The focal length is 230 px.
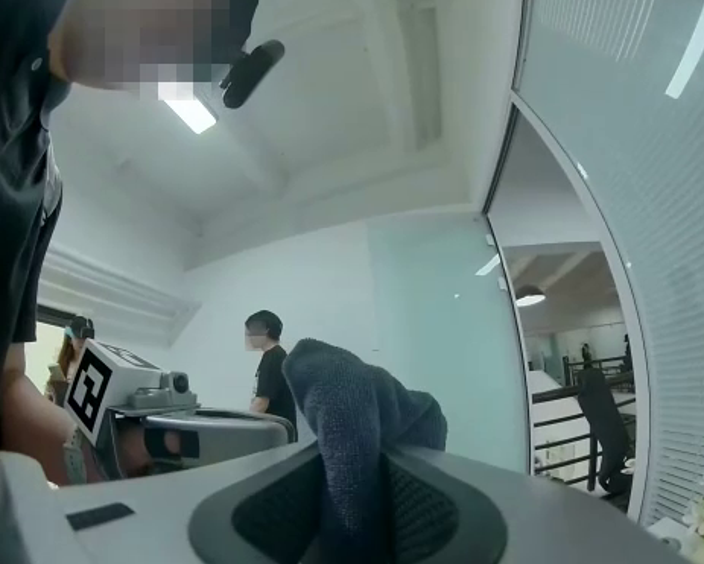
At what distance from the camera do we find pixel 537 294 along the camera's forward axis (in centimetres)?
255.4

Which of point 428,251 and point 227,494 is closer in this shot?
point 227,494

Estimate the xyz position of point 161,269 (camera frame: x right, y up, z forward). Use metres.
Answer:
(-2.035, 0.207, 2.077)

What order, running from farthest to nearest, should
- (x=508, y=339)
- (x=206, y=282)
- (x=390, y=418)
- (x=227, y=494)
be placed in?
(x=206, y=282)
(x=508, y=339)
(x=390, y=418)
(x=227, y=494)

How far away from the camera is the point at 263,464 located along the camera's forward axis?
0.065 metres

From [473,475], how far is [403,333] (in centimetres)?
142.4

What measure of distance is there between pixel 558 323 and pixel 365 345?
2713 millimetres

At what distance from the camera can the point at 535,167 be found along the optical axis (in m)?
1.427

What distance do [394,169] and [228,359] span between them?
2.254 metres

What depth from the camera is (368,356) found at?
1424mm

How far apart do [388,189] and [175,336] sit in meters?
2.560

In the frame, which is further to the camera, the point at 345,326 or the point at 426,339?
the point at 345,326

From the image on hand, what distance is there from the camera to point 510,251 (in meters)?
1.644

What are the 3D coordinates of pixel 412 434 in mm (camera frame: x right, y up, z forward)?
(30, -71, 92)

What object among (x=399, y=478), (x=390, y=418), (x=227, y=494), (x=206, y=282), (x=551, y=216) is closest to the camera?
(x=227, y=494)

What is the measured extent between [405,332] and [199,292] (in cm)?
203.8

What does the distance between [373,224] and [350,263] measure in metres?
0.371

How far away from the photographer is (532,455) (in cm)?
96.3

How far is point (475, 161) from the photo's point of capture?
145.7cm

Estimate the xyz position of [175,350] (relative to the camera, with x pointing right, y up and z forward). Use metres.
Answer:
(-1.838, -0.643, 1.951)

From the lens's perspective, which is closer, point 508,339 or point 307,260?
point 508,339

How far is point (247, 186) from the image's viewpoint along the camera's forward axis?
2.368m

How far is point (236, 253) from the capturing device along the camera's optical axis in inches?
85.49
